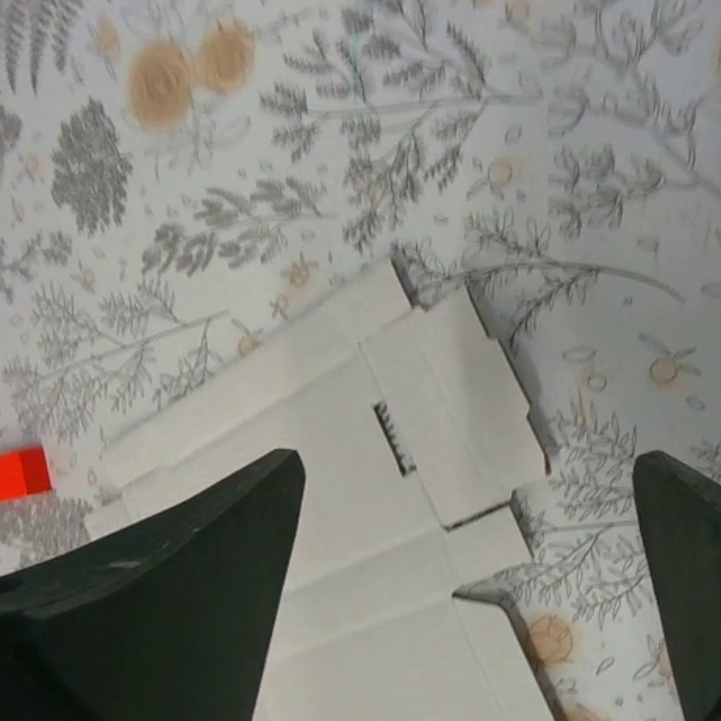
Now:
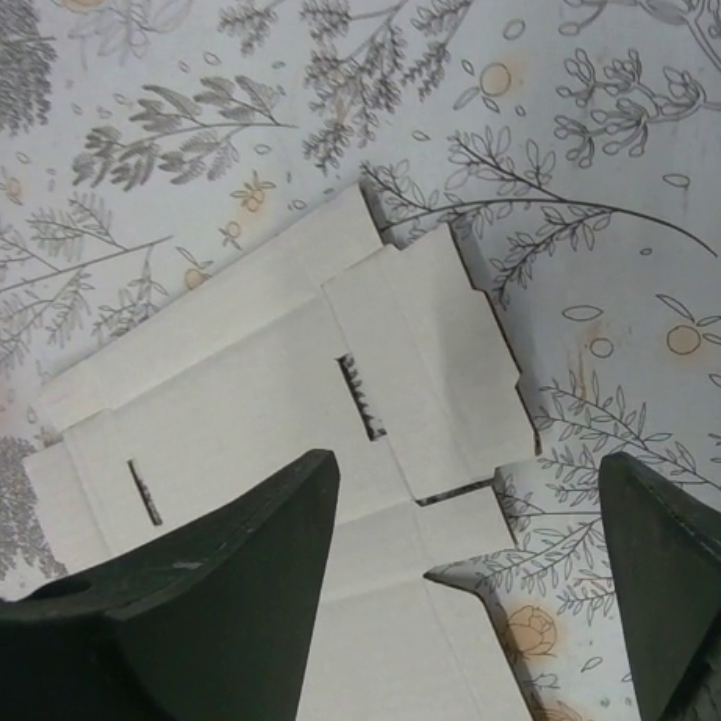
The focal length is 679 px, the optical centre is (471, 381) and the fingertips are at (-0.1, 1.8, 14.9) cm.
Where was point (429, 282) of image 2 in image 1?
[451, 335]
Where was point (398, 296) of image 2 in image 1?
[424, 348]
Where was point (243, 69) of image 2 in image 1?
[292, 172]
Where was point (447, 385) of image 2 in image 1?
[467, 420]
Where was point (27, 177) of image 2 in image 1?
[101, 268]
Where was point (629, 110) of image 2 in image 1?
[607, 191]
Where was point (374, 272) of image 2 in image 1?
[404, 330]
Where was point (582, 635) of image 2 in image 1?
[595, 639]
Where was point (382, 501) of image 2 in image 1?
[414, 529]
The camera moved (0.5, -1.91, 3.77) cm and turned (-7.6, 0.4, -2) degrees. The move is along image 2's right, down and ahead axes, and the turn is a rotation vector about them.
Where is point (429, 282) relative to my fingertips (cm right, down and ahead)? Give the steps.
Same point in image 1: (451, 335)
Lens distortion: small
Without the rotation = (451, 335) rotated by (7.6, -0.4, 2) degrees = (449, 242)
Parallax in y = 242 - 282 = -40 px
Pixels from centre = 242 - 381 = -139 px
Depth = (focal length * move down - pixels from centre * move ahead) / parallax = (679 * (-1.91) - (-139) * 3.77) / (-40) = (-1296.89 - (-524.03)) / (-40) = -772.86 / (-40) = 19.3 cm
Right of the camera = (x - centre x) * depth / focal length = (429 - 471) * 19.3 / 679 = -1.2 cm
Down from the camera = (y - centre y) * depth / focal length = (282 - 381) * 19.3 / 679 = -2.8 cm
From the fingertips = (right, down, depth) - fingertips = (-1.2, -2.8, 19.3) - (-0.1, 1.8, 14.9) = (-1.1, -4.6, 4.4) cm
Would the fingertips close on that exact spot? no
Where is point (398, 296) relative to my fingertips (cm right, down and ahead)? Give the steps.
Same point in image 1: (424, 348)
Lens distortion: small
Without the rotation = (424, 348) rotated by (7.6, -0.4, 2) degrees = (421, 255)
Parallax in y = 255 - 296 = -41 px
Pixels from centre = 255 - 381 = -126 px
Depth = (focal length * move down - pixels from centre * move ahead) / parallax = (679 * (-1.91) - (-126) * 3.77) / (-41) = (-1296.89 - (-475.02)) / (-41) = -821.87 / (-41) = 20.0 cm
Right of the camera = (x - centre x) * depth / focal length = (398 - 471) * 20.0 / 679 = -2.2 cm
Down from the camera = (y - centre y) * depth / focal length = (296 - 381) * 20.0 / 679 = -2.5 cm
From the fingertips = (right, down, depth) - fingertips = (-2.2, -2.5, 20.0) - (-0.1, 1.8, 14.9) = (-2.1, -4.3, 5.1) cm
Would the fingertips close on that exact spot? no
